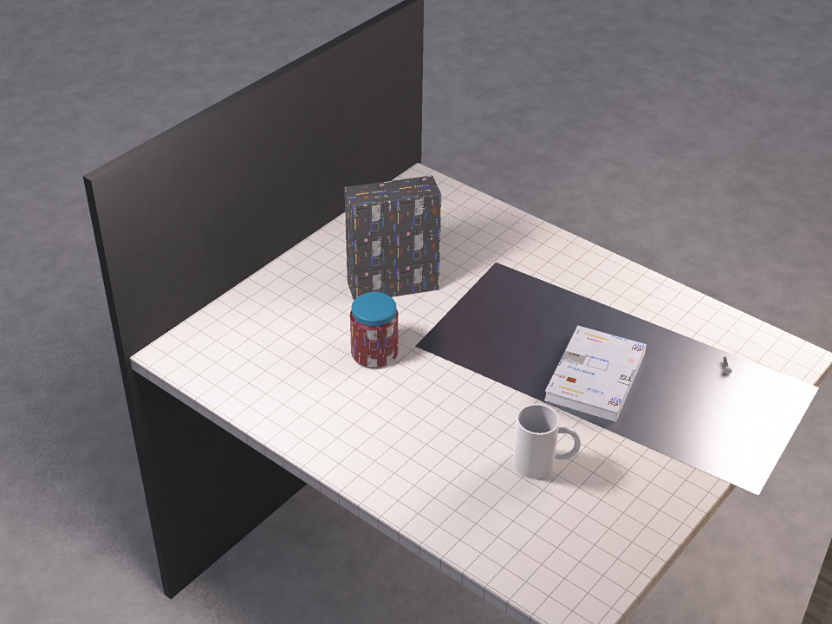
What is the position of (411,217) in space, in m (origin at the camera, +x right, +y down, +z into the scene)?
(-0.008, -0.166, 2.186)

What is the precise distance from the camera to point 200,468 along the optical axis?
247.4 centimetres

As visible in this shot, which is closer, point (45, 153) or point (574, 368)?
point (574, 368)

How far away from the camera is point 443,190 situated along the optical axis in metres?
2.557

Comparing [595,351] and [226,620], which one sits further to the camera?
[226,620]

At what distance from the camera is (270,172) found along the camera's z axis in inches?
88.64

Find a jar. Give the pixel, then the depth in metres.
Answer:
[374,329], 2.084 metres

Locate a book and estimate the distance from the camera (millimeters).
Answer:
(595, 373), 2108 millimeters

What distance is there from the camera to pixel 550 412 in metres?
1.935

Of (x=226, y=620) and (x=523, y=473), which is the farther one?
(x=226, y=620)

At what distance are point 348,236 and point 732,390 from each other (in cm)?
71.9

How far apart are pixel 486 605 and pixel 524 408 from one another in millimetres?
801

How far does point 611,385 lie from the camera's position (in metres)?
2.086

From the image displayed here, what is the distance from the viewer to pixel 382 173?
2.545 metres

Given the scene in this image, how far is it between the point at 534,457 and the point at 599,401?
0.638 ft

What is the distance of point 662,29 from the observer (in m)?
4.536

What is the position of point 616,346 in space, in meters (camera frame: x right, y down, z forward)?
(0.349, 0.060, 2.161)

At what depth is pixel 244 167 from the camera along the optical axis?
7.179ft

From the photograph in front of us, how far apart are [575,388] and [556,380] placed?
3.5cm
